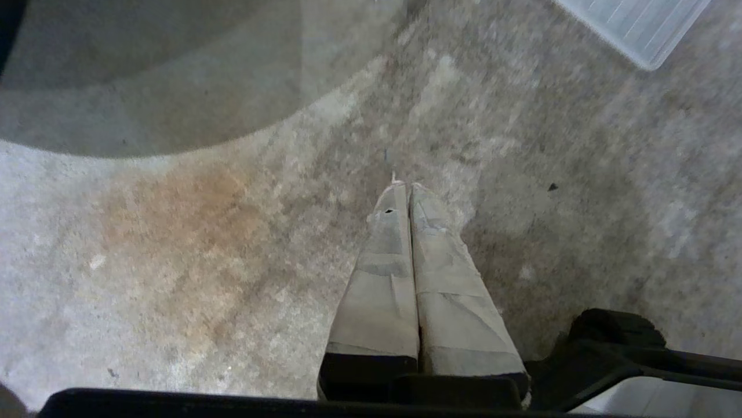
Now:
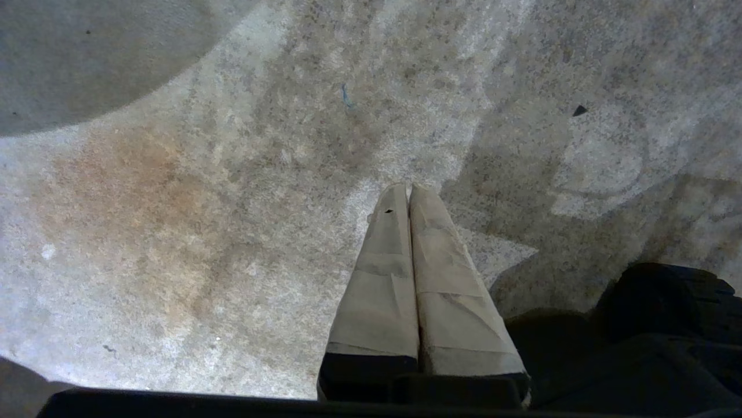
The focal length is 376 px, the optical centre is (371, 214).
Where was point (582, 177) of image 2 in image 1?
[557, 238]
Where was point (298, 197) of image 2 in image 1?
[335, 233]
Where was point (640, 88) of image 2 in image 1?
[592, 176]
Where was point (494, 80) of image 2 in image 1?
[493, 159]
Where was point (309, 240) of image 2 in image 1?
[338, 272]
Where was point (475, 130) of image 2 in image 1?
[479, 193]
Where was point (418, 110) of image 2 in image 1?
[437, 174]
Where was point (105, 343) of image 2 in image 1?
[111, 366]
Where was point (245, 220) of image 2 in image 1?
[286, 248]
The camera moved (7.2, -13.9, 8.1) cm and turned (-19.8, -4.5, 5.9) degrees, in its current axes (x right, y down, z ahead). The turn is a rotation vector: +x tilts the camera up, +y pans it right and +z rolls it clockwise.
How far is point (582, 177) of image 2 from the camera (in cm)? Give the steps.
Match in image 1: (557, 238)
Lens distortion: small
Without the rotation = (557, 238) rotated by (19.8, 4.5, -5.9) degrees = (601, 80)
Disparity in y = 80 - 177 = -97 px
Pixels from centre = 80 - 214 = -134 px
Depth = (focal length * move down - pixels from centre * move ahead) / disparity = (376 * (-13.9) - (-134) * 8.1) / (-97) = (-5226.4 - (-1085.4)) / (-97) = -4141 / (-97) = 42.7 cm
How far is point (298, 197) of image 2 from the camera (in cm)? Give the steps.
Match in image 1: (335, 233)
Lens distortion: small
Without the rotation = (335, 233) rotated by (19.8, 4.5, -5.9) degrees = (359, 102)
Disparity in y = 102 - 197 = -95 px
Pixels from centre = 102 - 214 = -112 px
Depth = (focal length * move down - pixels from centre * move ahead) / disparity = (376 * (-13.9) - (-112) * 8.1) / (-95) = (-5226.4 - (-907.2)) / (-95) = -4319.2 / (-95) = 45.5 cm
